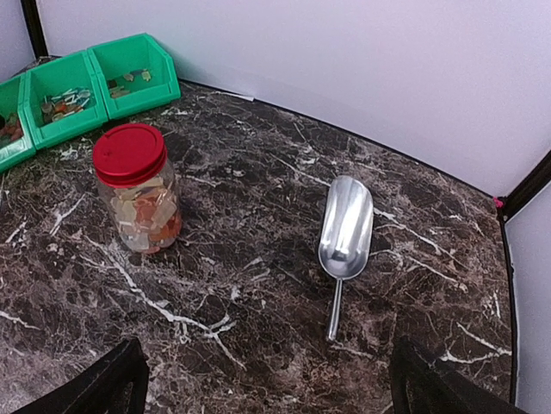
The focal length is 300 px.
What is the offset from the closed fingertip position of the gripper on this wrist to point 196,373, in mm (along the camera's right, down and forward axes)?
(-66, 102, 145)

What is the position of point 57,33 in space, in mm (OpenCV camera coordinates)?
(-531, -439, 524)

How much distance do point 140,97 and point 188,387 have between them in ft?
1.270

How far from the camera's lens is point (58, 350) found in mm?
221

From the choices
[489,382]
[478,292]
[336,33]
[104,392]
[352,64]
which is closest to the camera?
[104,392]

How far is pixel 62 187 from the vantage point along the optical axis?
33.4cm

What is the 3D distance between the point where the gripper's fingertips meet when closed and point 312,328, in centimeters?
20.6

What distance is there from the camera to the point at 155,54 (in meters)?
0.450

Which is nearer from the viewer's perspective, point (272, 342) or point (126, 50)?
point (272, 342)

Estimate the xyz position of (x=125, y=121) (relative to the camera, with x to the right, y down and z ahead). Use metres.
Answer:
(-0.228, -0.138, 0.423)

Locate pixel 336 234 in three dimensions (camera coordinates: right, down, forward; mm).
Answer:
(71, 27, 297)

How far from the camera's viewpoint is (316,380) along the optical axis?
250mm

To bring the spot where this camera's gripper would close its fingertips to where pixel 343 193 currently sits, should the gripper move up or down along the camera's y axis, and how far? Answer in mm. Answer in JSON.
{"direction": "up", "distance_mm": 67}

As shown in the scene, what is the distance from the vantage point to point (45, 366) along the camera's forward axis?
207 mm

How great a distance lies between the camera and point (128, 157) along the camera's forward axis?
0.212 m

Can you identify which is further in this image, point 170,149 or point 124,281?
point 170,149

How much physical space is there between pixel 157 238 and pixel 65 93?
1.293ft

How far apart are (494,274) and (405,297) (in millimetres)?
186

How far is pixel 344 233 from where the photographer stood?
0.299m

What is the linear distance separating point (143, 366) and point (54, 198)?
1.095 feet

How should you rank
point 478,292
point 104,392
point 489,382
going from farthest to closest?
point 478,292, point 489,382, point 104,392

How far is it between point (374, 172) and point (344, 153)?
5.5cm

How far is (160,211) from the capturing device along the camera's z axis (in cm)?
25.9

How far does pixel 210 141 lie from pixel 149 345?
286mm

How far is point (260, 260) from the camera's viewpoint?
0.320 meters

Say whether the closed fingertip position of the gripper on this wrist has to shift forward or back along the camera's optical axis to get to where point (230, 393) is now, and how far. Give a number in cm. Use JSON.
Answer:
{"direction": "forward", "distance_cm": 13.9}

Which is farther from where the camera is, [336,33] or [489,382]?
[336,33]
